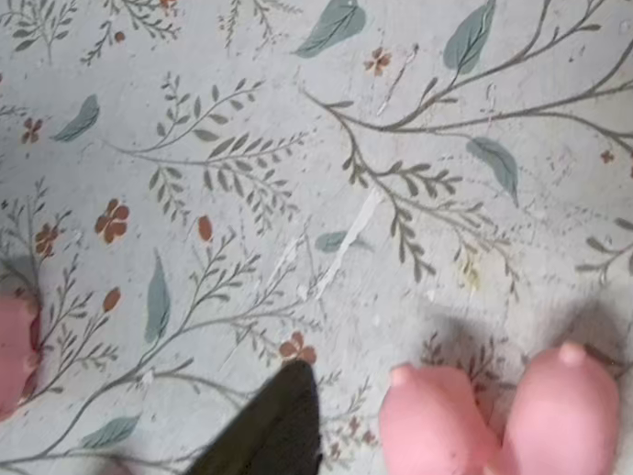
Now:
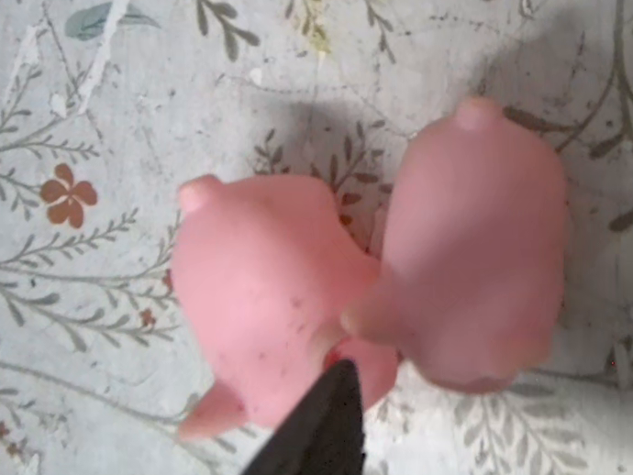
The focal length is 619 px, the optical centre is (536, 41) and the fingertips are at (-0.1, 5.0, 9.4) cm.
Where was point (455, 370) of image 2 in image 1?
out of view
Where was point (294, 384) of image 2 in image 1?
out of view
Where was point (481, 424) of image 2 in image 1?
out of view
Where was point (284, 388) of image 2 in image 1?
out of view
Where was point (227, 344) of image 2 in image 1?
[409, 474]
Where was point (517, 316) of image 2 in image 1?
out of view
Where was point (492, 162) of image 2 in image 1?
[578, 386]
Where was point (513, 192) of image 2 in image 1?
[589, 407]
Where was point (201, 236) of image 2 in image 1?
[402, 401]
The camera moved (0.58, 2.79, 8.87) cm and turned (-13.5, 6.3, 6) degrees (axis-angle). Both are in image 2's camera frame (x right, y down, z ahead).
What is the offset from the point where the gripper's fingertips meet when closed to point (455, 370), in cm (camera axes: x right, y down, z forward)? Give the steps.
In image 1: out of view, so can't triangulate
Depth by eye ≈ 9.8 cm
Right of the camera ≈ -1.3 cm
Down from the camera ≈ 4.9 cm
Offset = (right, down, depth) - fingertips = (-1.3, 4.9, 9.8) - (-0.1, 5.0, 9.4) = (-1.2, -0.1, 0.4) cm
Between the fingers? yes
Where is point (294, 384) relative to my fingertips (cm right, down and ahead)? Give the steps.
In image 1: out of view, so can't triangulate
Depth by eye ≈ 10.2 cm
Right of the camera ≈ -4.0 cm
Down from the camera ≈ 5.3 cm
Offset = (right, down, depth) - fingertips = (-4.0, 5.3, 10.2) - (-0.1, 5.0, 9.4) = (-3.9, 0.3, 0.8) cm
Between the fingers? maybe
